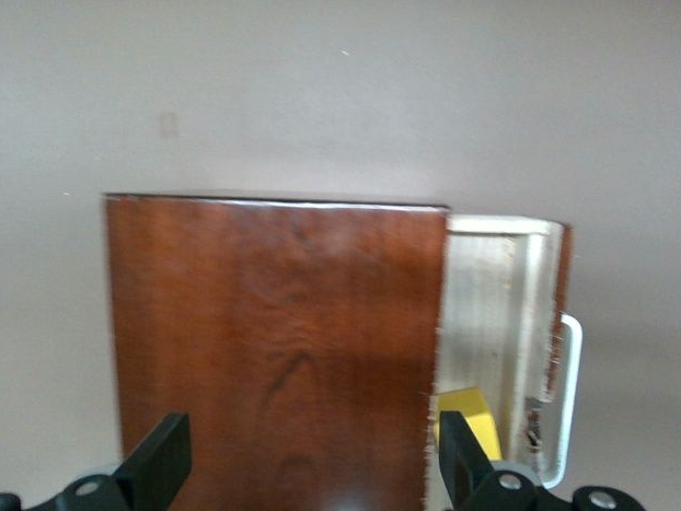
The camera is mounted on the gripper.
What's the depth to point column 395, row 11? Tell me briefly. Answer: Somewhere near 46.4 centimeters.
Please tell me the depth of point column 672, row 363 as seen from the camera. Answer in a sentence. Answer: The camera is 49.2 centimeters from point column 672, row 363.
For this image, determine the depth of point column 552, row 22. Answer in a sentence. Answer: It's about 44.8 centimeters away.
What distance is point column 577, row 173 from the camera at? Tell me briefly. Answer: 46.9 centimeters.
